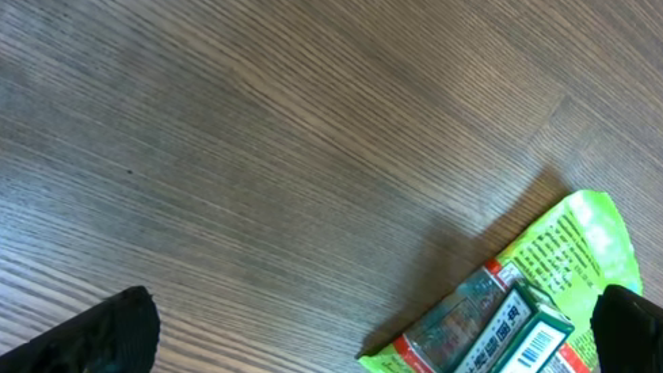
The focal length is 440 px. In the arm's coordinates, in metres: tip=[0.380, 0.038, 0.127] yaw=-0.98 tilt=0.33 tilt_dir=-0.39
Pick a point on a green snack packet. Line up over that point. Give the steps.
Green snack packet: pixel (568, 254)
Going straight down, the gripper lands at: (302, 147)
Offset right in the picture ≈ 0.163 m
Offset up in the picture ≈ -0.077 m
Picture right, in the arm's axes = (cos(yaw), sin(yaw)) = (cos(-0.98), sin(-0.98)) = (0.557, -0.830)
Picture up, in the arm's axes = (-sin(yaw), cos(yaw)) = (0.830, 0.557)
Move = offset right · picture right + offset up · picture up = 0.163 · (0.557, -0.830) + (-0.077) · (0.830, 0.557) = (0.027, -0.178) m
New position = tip + move = (0.380, 0.038) + (0.027, -0.178) = (0.407, -0.140) m
Length of the move = √(0.027² + (-0.178)²) = 0.180 m
Already lined up (within 0.02 m)? 0.180 ≥ 0.02, so no
